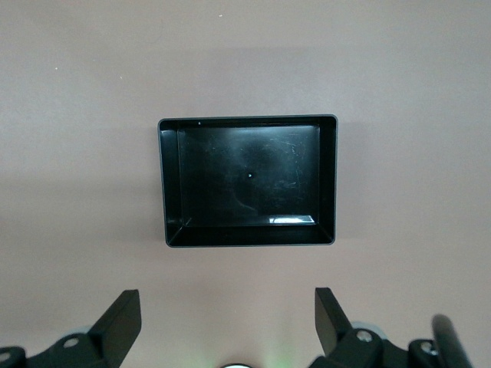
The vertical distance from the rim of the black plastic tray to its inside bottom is 8.3 centimeters.
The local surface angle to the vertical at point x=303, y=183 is 90 deg.
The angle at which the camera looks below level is 81 deg.
